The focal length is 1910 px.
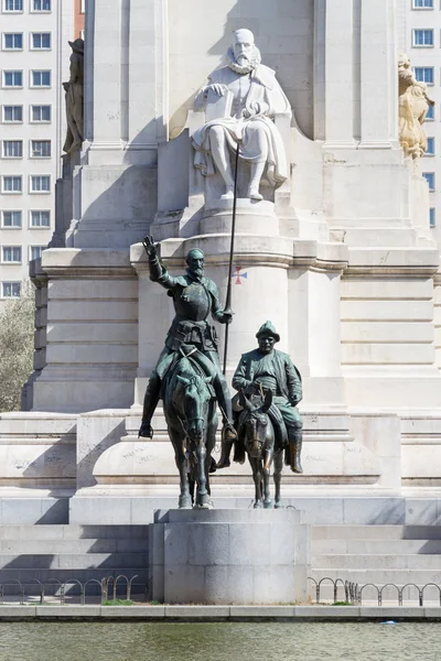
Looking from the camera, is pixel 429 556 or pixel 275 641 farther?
pixel 429 556

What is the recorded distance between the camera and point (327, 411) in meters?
38.7

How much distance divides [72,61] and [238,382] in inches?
632

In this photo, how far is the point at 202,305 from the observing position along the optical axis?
104ft

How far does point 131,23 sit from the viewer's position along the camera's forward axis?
1718 inches

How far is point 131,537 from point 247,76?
40.5 feet

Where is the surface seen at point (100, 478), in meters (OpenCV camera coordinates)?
(-2.37, 2.94, 37.91)

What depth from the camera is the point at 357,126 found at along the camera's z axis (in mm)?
43125

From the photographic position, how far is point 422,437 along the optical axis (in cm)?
4012

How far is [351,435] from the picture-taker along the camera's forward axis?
1531 inches

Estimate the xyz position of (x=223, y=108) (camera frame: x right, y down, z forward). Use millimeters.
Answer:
(60, -4853, 41719)

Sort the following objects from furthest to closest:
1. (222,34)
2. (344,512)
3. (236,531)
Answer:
(222,34) > (344,512) > (236,531)

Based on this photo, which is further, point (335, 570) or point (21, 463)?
point (21, 463)

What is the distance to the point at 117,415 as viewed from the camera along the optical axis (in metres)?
39.5

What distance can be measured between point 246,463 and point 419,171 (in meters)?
10.5

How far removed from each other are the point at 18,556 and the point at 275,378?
5.52 meters

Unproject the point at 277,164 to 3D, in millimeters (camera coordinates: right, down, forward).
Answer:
(1223, -3573, 41125)

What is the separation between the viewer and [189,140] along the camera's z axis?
1654 inches

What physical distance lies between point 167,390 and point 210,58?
14668 millimetres

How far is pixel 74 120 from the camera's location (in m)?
45.4

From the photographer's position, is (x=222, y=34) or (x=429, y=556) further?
(x=222, y=34)

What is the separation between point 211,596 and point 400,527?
6505 millimetres

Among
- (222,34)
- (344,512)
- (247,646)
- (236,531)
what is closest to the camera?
(247,646)
